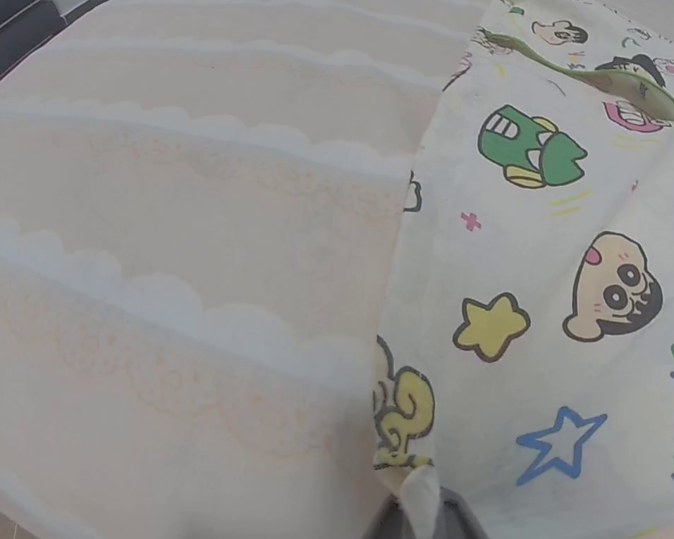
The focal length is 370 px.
Please tell me the depth of the spot at pixel (574, 87) as seen from the camera. Give it in centimetres. Round it.
Answer: Looks like 17 cm.
What's the camera's distance to the spot at pixel (283, 220)? Give it in centimetres. Round it.
Answer: It's roughly 12 cm from the lens.
Which object, the spot at pixel (656, 189) or the spot at pixel (364, 375), has more distance to the camera?
Answer: That's the spot at pixel (656, 189).
Can you see whether the spot at pixel (488, 159) or the spot at pixel (350, 53) is farther from the camera?
Answer: Looks like the spot at pixel (350, 53).
Could you check if the spot at pixel (645, 292) is closer to the camera than 20 cm? Return a boolean.
Answer: true
